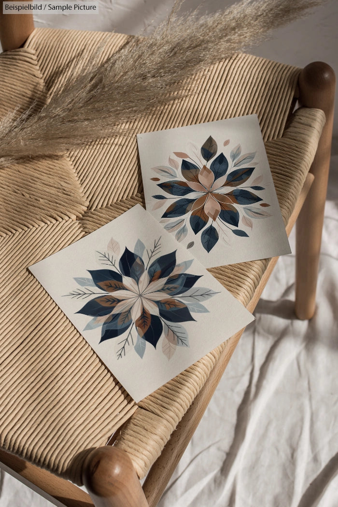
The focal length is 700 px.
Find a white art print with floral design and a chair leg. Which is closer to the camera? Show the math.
White art print with floral design: pixel (140, 301), depth ≈ 67.9 cm
Chair leg: pixel (315, 200), depth ≈ 94.7 cm
Depths: 67.9 < 94.7
Closer: white art print with floral design
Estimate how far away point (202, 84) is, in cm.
79.3
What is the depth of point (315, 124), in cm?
76.4
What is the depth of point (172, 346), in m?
0.652
